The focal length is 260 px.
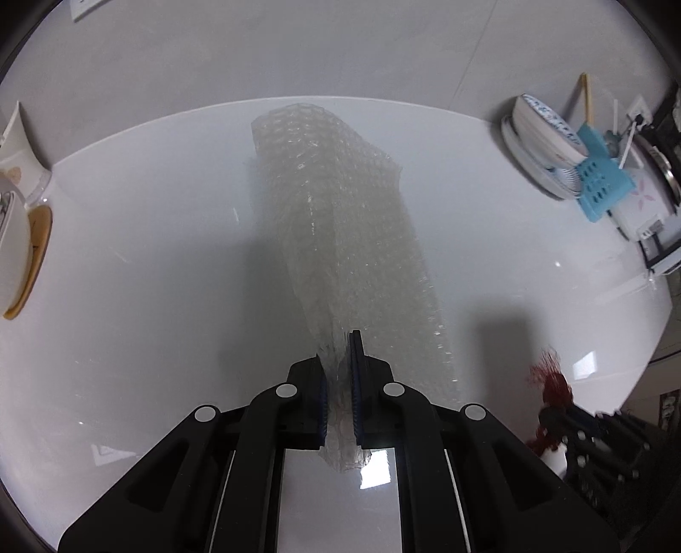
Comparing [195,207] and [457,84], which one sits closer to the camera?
[195,207]

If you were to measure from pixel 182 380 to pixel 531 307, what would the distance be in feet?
1.052

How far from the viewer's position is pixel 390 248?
0.688 feet

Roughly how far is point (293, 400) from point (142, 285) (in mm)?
189

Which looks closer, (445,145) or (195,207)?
(195,207)

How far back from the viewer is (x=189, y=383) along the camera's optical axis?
159 mm

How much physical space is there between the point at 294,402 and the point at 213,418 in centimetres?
2.6

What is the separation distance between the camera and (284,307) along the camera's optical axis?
0.189 meters

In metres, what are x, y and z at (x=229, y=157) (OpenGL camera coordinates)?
(-0.115, 0.130, -0.240)

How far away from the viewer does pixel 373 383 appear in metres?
0.086

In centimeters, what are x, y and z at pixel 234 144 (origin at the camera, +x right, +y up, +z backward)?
(-11.5, 15.0, -24.7)

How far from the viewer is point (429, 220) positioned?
236 mm

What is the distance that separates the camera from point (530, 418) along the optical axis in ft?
0.565

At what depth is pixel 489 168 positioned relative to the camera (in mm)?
289

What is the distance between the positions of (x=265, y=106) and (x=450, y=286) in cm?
30.8

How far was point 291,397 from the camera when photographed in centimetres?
7.5

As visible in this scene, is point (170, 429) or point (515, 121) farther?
point (515, 121)

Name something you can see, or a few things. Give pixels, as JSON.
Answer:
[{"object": "clear bubble-wrap sheet", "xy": [341, 221]}]
